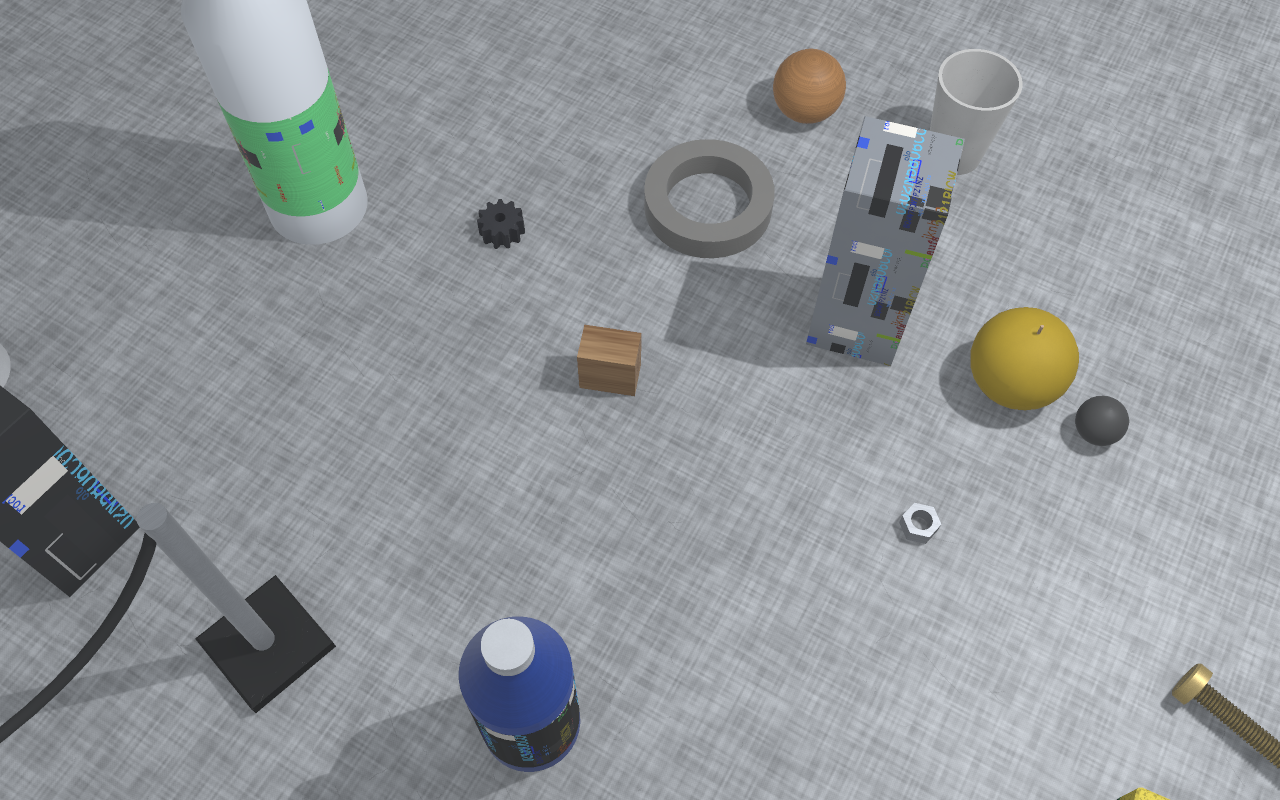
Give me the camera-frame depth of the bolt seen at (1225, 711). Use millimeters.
813

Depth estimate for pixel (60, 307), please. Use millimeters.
994

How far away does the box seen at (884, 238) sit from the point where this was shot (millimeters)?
833

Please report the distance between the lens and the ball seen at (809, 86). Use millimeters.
1044

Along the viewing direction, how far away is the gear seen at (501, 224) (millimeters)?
1015

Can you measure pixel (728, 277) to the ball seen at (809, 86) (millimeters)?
192

